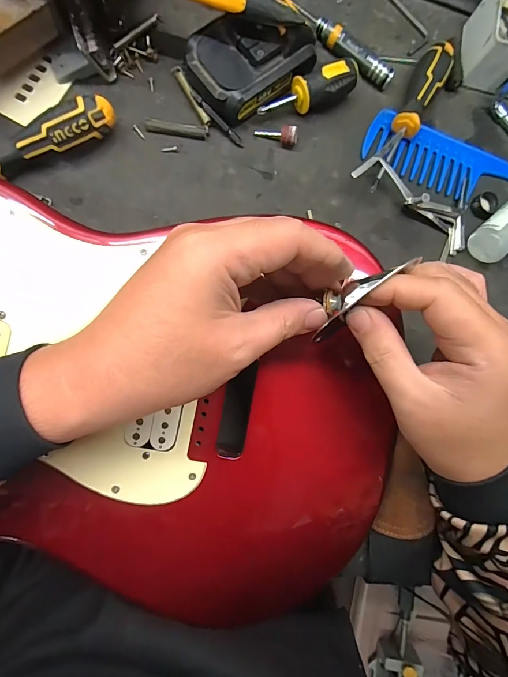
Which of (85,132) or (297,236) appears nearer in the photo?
(297,236)

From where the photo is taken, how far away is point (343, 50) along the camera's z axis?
0.33 metres

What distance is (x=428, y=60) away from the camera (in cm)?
32.4

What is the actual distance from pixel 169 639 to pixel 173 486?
0.293 feet

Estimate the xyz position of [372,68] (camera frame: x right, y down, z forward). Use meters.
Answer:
(0.114, -0.261, 0.331)

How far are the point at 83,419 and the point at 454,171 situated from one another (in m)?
0.39

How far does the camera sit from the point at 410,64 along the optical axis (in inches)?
13.87

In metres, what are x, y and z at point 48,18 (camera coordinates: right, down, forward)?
(-0.159, -0.247, 0.266)

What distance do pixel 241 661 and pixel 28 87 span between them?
0.46m

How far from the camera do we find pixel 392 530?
0.29m

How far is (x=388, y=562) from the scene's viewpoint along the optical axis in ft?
0.96

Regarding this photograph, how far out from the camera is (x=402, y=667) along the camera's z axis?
2.071ft

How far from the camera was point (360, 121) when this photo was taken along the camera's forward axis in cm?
33.9

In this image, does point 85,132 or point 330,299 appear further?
point 85,132

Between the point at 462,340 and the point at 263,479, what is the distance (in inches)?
6.69

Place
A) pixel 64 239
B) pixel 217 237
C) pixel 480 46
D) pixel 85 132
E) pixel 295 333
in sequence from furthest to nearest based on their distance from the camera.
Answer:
pixel 480 46
pixel 85 132
pixel 64 239
pixel 295 333
pixel 217 237

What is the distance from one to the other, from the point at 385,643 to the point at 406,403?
757 millimetres

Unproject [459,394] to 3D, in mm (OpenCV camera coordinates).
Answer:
(112, 30, 187)

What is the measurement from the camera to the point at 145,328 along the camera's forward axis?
6.21 inches

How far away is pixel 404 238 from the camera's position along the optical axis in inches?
13.13

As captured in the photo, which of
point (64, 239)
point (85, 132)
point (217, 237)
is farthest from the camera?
point (85, 132)

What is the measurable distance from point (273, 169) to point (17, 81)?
23.3 centimetres

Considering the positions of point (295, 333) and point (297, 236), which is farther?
point (295, 333)
